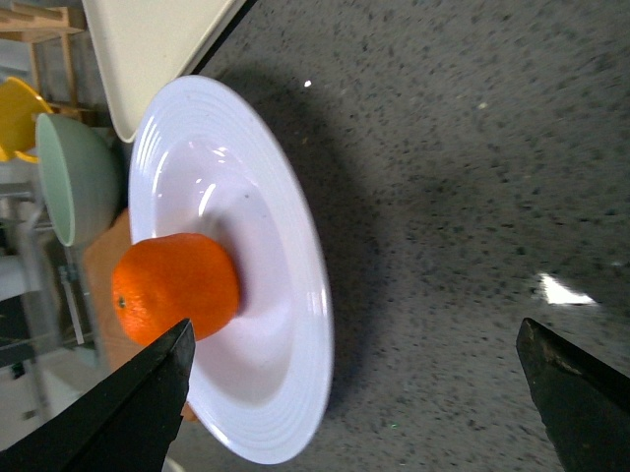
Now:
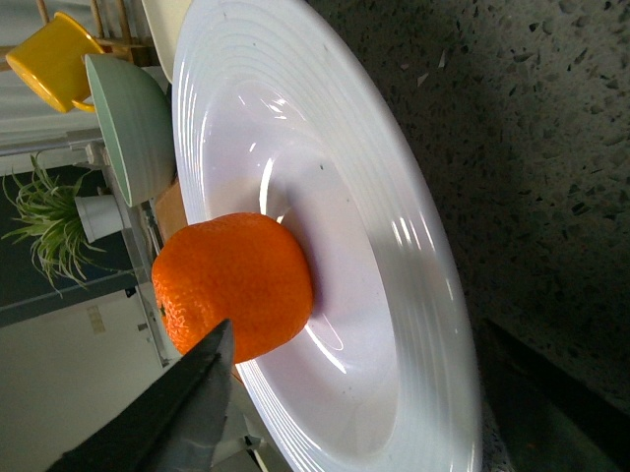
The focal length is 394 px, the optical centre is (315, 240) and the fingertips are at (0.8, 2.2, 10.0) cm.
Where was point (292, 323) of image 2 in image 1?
[223, 309]
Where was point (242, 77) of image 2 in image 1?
[195, 134]
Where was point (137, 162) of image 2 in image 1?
[84, 203]
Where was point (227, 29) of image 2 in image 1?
[188, 105]
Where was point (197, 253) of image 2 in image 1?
[155, 254]
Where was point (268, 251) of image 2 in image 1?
[206, 256]
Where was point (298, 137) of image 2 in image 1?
[232, 174]
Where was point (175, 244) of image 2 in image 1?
[136, 250]
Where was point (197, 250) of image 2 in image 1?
[154, 252]
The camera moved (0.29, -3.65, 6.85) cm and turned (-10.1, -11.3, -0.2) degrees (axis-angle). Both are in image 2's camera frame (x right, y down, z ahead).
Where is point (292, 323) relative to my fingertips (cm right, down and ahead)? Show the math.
Match in image 1: (223, 309)
Lens distortion: small
Corrected for the turn = (223, 309) rotated by (10.1, 11.3, 0.2) degrees = (303, 238)
Shift in y = 238 - 323 = -85 px
Pixels from centre = 238 - 240 = -2 px
Depth = (focal length * move down - pixels from centre * move ahead) / shift = (394 * (-3.65) - (-2) * 6.85) / (-85) = (-1438.1 - (-13.7)) / (-85) = -1424.4 / (-85) = 16.8 cm
Right of the camera = (x - centre x) * depth / focal length = (292 - 315) * 16.8 / 394 = -1.0 cm
Down from the camera = (y - centre y) * depth / focal length = (323 - 240) * 16.8 / 394 = 3.5 cm
Offset = (right, down, depth) - fingertips = (-1.0, 3.5, 16.8) - (0.8, 2.2, 10.0) = (-1.8, 1.3, 6.8) cm
Is that point where the fingertips would close? no
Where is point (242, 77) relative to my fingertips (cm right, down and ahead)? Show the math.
Match in image 1: (195, 134)
Lens distortion: small
Corrected for the turn = (195, 134) rotated by (10.1, 11.3, 0.2) degrees = (272, 61)
Shift in x = 272 - 242 = 30 px
Pixels from centre = 272 - 315 = -43 px
Depth = (focal length * move right - pixels from centre * move ahead) / shift = (394 * 0.29 - (-43) * 6.85) / 30 = (114.26 - (-294.55)) / 30 = 408.81 / 30 = 13.6 cm
Right of the camera = (x - centre x) * depth / focal length = (242 - 315) * 13.6 / 394 = -2.5 cm
Down from the camera = (y - centre y) * depth / focal length = (77 - 240) * 13.6 / 394 = -5.6 cm
Offset = (right, down, depth) - fingertips = (-2.5, -5.6, 13.6) - (0.8, 2.2, 10.0) = (-3.3, -7.8, 3.6) cm
Is that point where the fingertips would close? no
